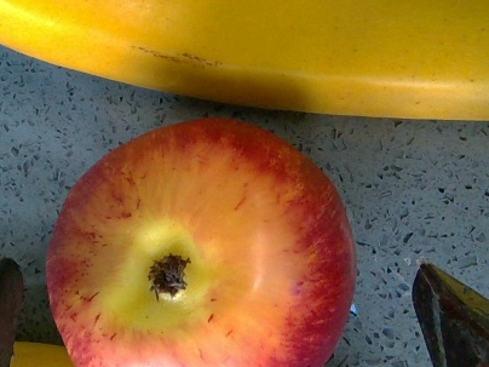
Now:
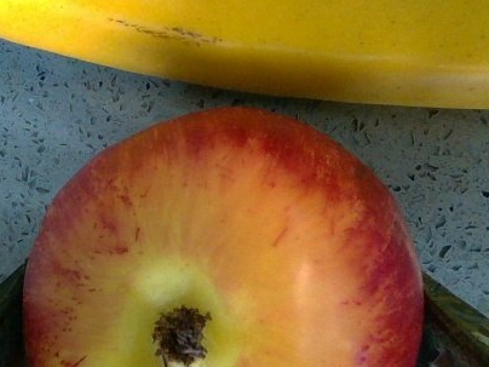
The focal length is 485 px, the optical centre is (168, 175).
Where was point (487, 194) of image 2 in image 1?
[442, 190]
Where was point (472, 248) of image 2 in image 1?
[430, 235]
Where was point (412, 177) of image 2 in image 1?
[380, 176]
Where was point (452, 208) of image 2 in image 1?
[413, 202]
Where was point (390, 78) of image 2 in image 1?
[354, 93]
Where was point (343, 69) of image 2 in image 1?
[317, 86]
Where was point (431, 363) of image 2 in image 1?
on the gripper
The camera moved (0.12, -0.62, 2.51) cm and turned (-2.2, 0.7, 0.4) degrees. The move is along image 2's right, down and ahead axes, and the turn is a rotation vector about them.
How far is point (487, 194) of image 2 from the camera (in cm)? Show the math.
Same point in image 1: (442, 190)
Lens distortion: small
Without the rotation = (442, 190) rotated by (2.2, -0.7, -0.4) degrees = (434, 169)
Shift in x = 434 - 487 = -53 px
Pixels from centre = 434 - 168 = 266 px
Depth = (focal length * move right - pixels from centre * move ahead) / shift = (485 * 0.12 - 266 * 2.51) / (-53) = (58.2 - 667.66) / (-53) = -609.46 / (-53) = 11.5 cm
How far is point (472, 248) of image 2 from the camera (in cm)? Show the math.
Same point in image 1: (430, 235)
Lens distortion: small
Without the rotation = (430, 235) rotated by (2.2, -0.7, -0.4) degrees = (422, 214)
Shift in x = 422 - 472 = -50 px
Pixels from centre = 422 - 168 = 254 px
Depth = (focal length * move right - pixels from centre * move ahead) / shift = (485 * 0.12 - 254 * 2.51) / (-50) = (58.2 - 637.54) / (-50) = -579.34 / (-50) = 11.6 cm
